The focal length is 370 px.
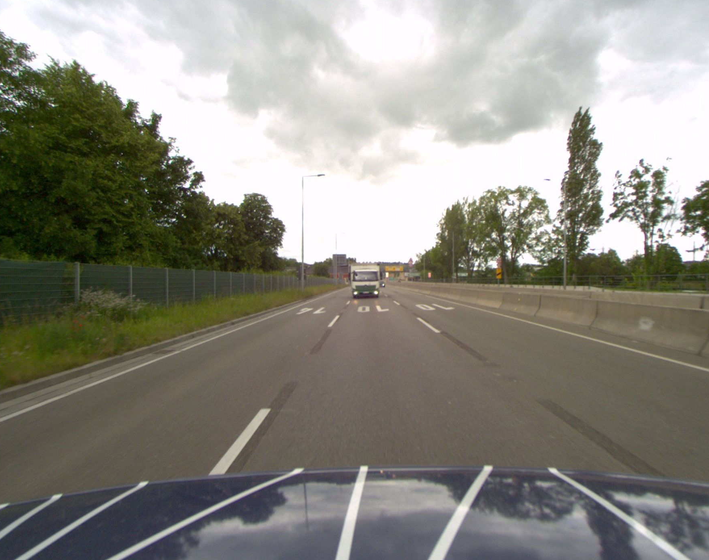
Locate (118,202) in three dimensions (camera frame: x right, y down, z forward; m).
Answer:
(-12.01, -3.90, 19.04)

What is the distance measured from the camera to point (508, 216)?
5946cm

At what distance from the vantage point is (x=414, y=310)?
18.8 meters

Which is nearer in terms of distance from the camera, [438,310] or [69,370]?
[69,370]

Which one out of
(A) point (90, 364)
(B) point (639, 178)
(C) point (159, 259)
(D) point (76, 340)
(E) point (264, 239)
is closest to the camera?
(A) point (90, 364)

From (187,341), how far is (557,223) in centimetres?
5133

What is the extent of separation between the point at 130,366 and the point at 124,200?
49.5 ft

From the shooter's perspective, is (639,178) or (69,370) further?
(639,178)

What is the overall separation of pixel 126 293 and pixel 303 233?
21.2 meters

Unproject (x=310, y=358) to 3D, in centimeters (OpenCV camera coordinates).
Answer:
(-95, 172, 805)

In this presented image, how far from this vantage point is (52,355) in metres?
7.44

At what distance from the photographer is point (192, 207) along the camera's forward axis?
27.6 m

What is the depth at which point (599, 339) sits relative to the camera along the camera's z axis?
29.9 ft

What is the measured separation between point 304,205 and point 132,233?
16760mm

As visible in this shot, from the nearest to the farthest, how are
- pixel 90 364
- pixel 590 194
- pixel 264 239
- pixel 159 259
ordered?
1. pixel 90 364
2. pixel 159 259
3. pixel 590 194
4. pixel 264 239

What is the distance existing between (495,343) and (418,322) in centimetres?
476

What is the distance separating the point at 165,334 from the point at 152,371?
3.67 metres

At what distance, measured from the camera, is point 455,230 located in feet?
254

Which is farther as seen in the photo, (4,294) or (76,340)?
(4,294)

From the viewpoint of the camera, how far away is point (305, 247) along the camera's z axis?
3437cm

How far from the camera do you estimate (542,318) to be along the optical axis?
12.8 metres

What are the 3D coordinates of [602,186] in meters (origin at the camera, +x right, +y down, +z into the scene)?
(27.72, -10.42, 40.34)

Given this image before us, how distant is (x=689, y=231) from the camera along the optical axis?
2878 centimetres
